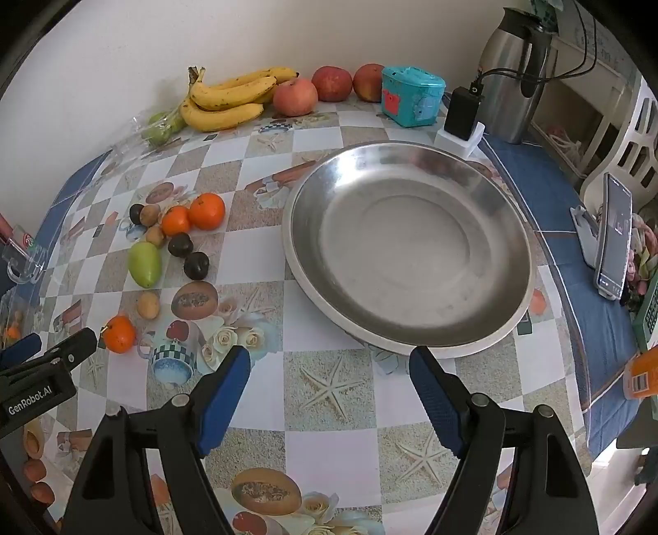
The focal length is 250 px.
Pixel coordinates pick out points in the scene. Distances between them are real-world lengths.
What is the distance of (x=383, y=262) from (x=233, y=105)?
1.169 ft

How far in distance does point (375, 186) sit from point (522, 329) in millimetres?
209

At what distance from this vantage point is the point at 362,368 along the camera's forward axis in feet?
0.584

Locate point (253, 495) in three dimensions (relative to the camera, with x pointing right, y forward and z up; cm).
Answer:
(-5.5, 13.2, -15.7)

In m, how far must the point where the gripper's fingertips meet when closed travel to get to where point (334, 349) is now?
0.058

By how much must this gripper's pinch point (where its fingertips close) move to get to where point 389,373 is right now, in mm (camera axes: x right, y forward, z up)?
(45, 46, -30)

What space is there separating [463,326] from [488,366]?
4.2 centimetres

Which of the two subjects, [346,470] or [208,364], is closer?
[346,470]

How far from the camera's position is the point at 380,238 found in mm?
228

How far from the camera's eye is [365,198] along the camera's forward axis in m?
0.249

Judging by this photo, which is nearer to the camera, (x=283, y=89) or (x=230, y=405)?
(x=230, y=405)

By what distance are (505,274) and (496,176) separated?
0.169 m

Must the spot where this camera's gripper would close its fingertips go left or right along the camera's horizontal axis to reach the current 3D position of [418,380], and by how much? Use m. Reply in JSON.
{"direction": "right", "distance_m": 0.038}

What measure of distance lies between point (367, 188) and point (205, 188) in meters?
0.199

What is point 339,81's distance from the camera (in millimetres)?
327

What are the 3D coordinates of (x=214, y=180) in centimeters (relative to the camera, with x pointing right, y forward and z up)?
(-14.5, 28.1, 13.1)

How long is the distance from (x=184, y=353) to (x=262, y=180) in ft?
0.673

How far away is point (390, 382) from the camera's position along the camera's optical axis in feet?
0.564

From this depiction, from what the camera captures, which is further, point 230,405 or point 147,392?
point 147,392

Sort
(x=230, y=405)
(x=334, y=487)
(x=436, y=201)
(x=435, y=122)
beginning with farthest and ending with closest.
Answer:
(x=435, y=122)
(x=436, y=201)
(x=334, y=487)
(x=230, y=405)

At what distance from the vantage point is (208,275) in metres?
0.222

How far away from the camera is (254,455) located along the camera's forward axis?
0.149 meters

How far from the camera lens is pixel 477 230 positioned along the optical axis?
0.226 metres

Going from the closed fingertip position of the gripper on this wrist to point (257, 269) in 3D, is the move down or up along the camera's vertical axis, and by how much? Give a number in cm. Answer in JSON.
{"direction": "up", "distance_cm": 4.9}

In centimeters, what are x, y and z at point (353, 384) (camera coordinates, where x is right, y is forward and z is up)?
(1.9, 17.3, -7.3)

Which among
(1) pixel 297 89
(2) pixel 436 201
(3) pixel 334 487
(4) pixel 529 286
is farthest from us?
(1) pixel 297 89

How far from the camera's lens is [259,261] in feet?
0.734
